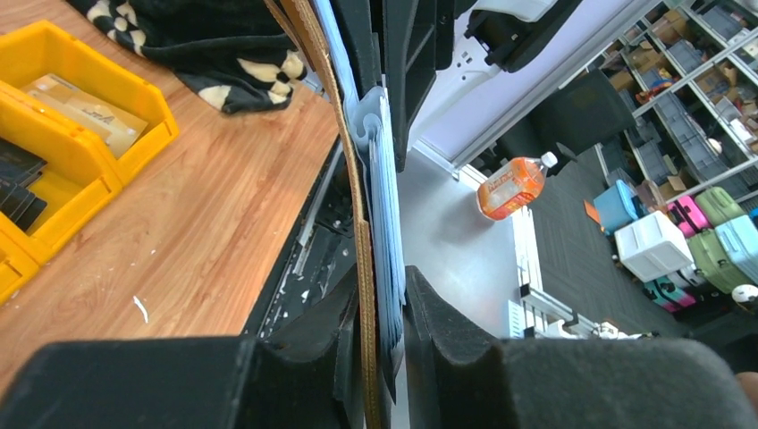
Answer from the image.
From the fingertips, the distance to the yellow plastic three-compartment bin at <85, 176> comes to 0.447m.
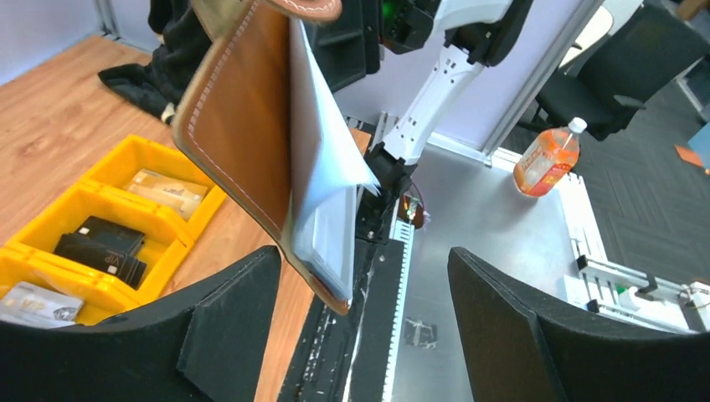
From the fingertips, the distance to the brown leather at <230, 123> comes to 0.071m.
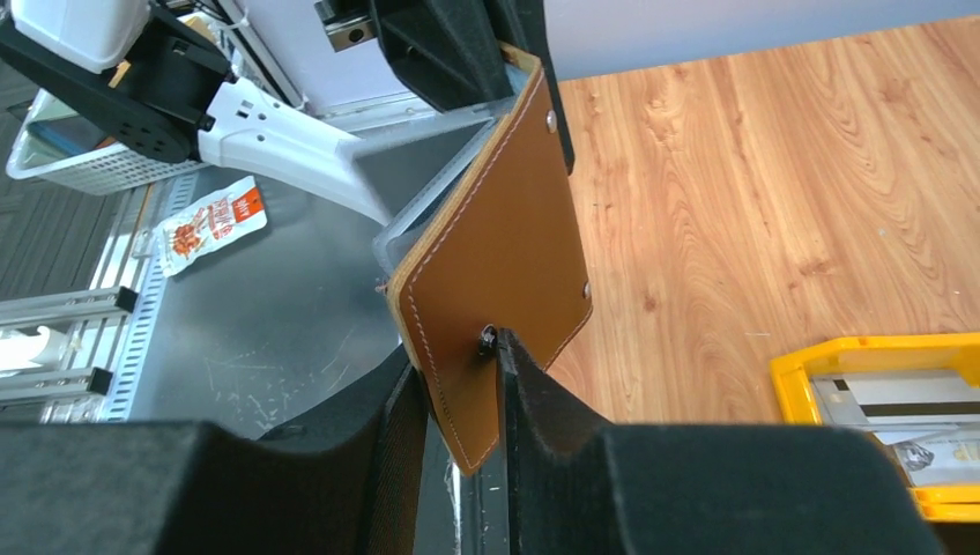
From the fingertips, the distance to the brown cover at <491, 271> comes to 0.026m.
